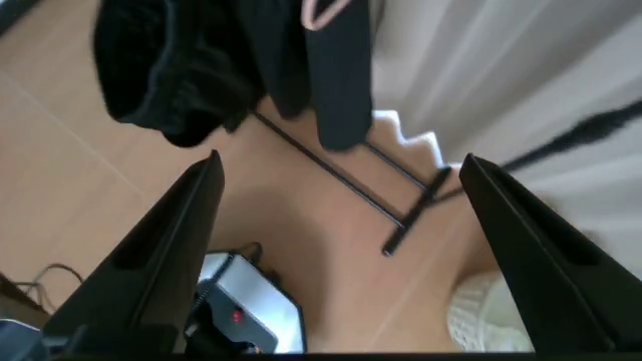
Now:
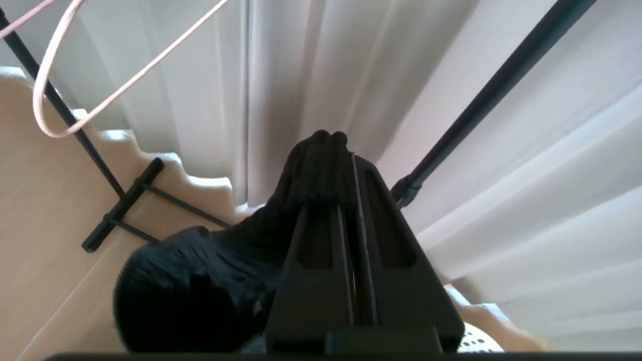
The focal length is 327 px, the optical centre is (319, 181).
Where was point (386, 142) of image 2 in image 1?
[567, 65]
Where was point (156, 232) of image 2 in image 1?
[284, 125]
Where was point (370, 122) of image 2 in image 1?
[553, 38]
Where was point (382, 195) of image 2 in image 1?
on the gripper
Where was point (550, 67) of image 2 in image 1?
out of view
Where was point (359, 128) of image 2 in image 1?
[533, 44]
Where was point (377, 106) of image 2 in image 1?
[573, 18]
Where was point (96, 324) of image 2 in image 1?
[234, 194]
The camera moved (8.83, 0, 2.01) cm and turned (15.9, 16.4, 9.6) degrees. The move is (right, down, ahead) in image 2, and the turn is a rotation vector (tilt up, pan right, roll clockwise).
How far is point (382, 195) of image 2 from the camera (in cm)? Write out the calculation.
In image 1: it moves with the camera, so can't triangulate
Depth ≈ 10.8 cm
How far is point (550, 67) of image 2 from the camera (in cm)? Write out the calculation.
In image 1: out of view, so can't triangulate
Depth ≈ 47.1 cm
